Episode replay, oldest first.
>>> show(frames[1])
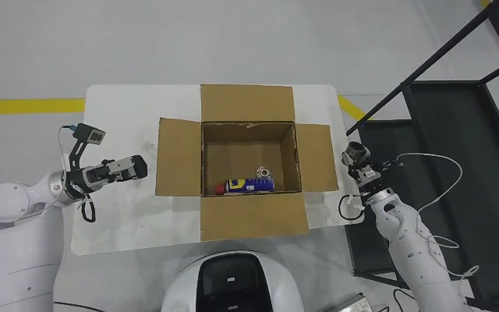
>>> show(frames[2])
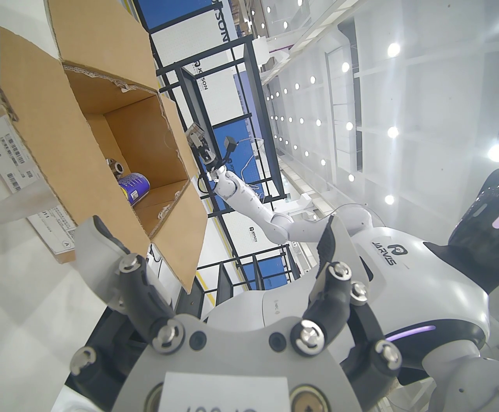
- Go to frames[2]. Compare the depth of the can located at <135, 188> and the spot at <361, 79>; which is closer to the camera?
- The can located at <135, 188>
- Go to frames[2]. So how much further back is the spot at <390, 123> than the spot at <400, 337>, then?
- 391.8 centimetres
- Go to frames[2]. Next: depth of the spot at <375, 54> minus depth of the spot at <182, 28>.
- 154.4 centimetres
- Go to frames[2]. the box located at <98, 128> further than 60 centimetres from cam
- No
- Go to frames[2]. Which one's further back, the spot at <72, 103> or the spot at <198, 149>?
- The spot at <198, 149>
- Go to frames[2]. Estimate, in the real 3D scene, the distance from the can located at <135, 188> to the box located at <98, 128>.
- 17.9 centimetres
